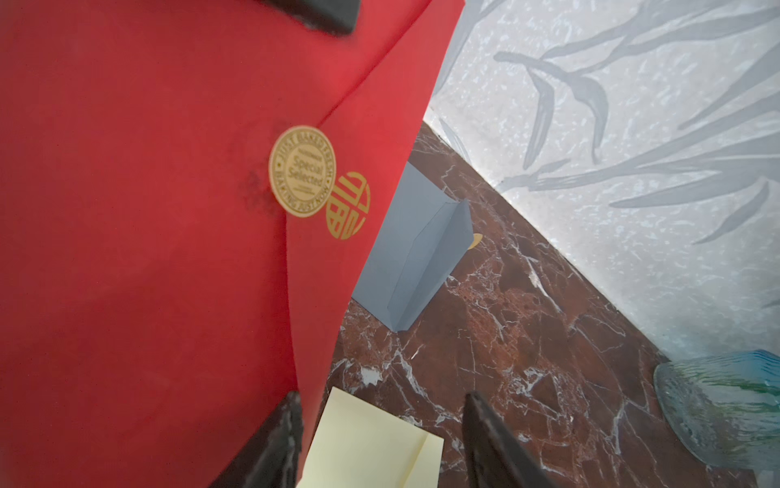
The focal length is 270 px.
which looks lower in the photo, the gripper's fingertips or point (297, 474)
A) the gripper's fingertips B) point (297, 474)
B
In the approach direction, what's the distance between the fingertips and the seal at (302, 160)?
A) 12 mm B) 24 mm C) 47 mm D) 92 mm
B
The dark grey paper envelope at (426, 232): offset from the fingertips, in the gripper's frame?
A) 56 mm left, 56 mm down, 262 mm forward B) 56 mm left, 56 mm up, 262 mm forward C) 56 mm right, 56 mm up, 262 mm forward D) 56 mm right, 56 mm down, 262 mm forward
D
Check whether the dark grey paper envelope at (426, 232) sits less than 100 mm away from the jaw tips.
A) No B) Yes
A
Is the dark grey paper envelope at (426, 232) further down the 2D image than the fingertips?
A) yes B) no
B
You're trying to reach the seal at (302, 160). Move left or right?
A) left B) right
A
